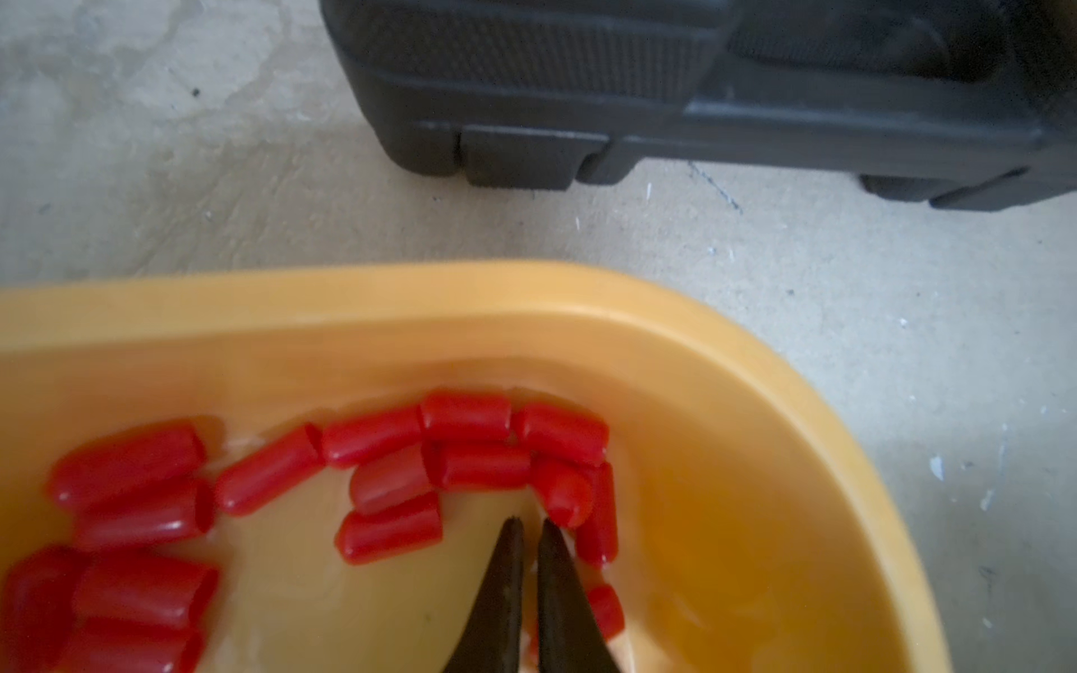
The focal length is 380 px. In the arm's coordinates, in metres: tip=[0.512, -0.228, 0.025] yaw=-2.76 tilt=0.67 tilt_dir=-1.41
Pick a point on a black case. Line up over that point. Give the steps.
Black case: at (921, 94)
Spot straight below the gripper: (533, 539)
Gap right in the picture: about 0.089 m
Gap up in the picture: about 0.100 m
Picture right, in the arm's axes = (cos(yaw), sin(yaw)) = (cos(-2.76), sin(-2.76)) = (-0.928, -0.372)
Picture up, in the arm's axes = (-sin(yaw), cos(yaw)) = (0.372, -0.928)
Move = gap right * picture right + gap up * picture up = 0.089 * (-0.928, -0.372) + 0.100 * (0.372, -0.928) = (-0.045, -0.126) m
New position = tip + move = (0.512, -0.228) + (-0.045, -0.126) = (0.467, -0.354) m
Length of the move = sqrt((-0.045)^2 + (-0.126)^2) = 0.134 m
Already lined up (within 0.02 m)? 0.134 >= 0.02, so no
